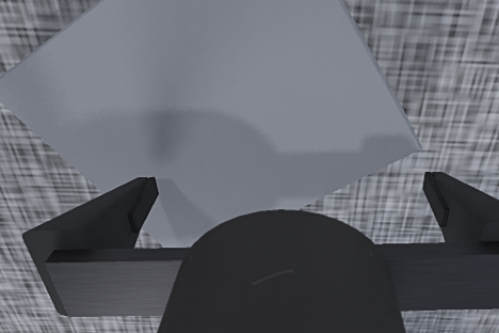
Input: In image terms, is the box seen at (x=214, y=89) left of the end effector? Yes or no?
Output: Yes.
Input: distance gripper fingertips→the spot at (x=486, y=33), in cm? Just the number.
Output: 10.3
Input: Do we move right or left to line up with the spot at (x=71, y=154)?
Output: left
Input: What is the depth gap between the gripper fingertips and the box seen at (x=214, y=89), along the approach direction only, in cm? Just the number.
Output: 0.6
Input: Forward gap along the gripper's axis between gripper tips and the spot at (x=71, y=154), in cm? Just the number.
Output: 0.6
